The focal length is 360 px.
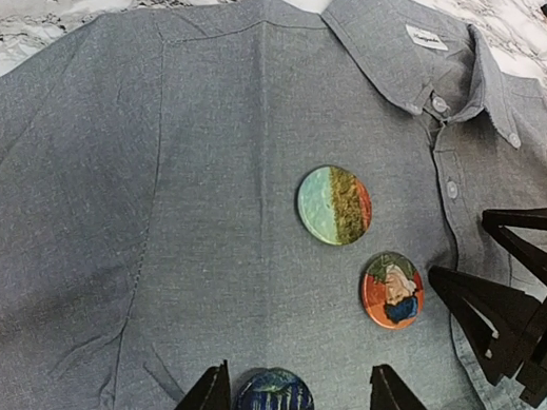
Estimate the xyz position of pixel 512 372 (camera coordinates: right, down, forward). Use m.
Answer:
(0.121, 0.088, 0.140)

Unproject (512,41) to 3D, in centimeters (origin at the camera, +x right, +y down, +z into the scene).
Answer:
(26.1, -18.0, 30.0)

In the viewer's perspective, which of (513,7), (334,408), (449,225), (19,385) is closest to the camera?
(19,385)

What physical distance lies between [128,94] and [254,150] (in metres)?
0.075

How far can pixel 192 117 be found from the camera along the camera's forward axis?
0.179 metres

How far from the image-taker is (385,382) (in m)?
0.079

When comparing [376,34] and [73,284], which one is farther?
[376,34]

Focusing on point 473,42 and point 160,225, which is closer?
point 160,225

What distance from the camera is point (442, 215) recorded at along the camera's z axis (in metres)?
0.213

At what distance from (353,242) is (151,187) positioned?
0.362 ft

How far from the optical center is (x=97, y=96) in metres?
0.166

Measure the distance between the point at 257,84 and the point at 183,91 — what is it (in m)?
0.042

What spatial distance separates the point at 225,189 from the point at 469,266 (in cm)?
16.7

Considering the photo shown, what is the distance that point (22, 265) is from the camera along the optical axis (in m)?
0.138

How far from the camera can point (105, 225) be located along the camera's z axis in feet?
0.510

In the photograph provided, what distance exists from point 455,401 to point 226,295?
0.169 metres

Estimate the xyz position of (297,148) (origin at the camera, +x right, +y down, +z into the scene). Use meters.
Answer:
(0.013, -0.031, 0.192)

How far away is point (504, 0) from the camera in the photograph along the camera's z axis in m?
0.319

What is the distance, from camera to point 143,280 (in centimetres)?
15.6

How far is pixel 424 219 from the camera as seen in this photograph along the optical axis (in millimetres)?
208

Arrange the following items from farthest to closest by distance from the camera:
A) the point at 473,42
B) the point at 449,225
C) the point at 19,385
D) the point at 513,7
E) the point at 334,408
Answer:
the point at 513,7 → the point at 473,42 → the point at 449,225 → the point at 334,408 → the point at 19,385

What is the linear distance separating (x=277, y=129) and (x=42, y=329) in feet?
0.519

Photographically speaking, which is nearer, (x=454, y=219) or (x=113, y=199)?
(x=113, y=199)
